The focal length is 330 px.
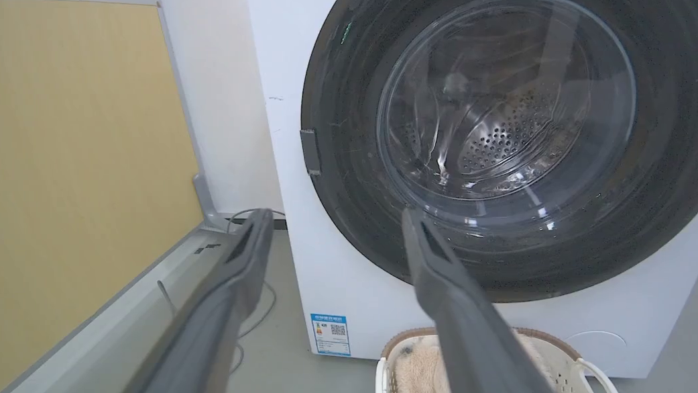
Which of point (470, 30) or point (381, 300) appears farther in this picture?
point (381, 300)

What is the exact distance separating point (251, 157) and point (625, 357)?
1.073m

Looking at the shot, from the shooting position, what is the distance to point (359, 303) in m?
0.583

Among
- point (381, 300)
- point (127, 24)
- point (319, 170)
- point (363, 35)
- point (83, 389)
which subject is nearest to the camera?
point (363, 35)

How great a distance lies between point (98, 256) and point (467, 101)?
901mm

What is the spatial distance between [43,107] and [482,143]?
0.857m

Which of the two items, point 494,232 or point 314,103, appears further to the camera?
point 494,232

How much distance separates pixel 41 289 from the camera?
66.3 centimetres

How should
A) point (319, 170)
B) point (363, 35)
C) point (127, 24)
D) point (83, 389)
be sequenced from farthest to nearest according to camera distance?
point (127, 24) > point (83, 389) > point (319, 170) > point (363, 35)

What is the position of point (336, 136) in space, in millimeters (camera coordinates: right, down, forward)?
(-18, -79, 431)

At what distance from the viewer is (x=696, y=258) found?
0.439 m

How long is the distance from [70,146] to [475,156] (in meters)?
0.845

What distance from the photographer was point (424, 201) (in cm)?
50.4

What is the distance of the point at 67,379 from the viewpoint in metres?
0.700

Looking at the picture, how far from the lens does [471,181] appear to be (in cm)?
49.1

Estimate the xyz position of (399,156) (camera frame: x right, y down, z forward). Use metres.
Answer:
(0.074, -0.059, 0.484)

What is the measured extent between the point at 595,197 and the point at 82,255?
1022 mm

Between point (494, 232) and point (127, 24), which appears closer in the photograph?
point (494, 232)

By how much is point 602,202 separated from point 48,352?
3.524 feet

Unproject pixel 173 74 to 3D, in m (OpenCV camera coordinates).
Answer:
(-0.547, -0.379, 1.005)

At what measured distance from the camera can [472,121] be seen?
1.500ft

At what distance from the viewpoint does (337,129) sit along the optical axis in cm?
42.8

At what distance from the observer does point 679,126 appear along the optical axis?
0.346 metres
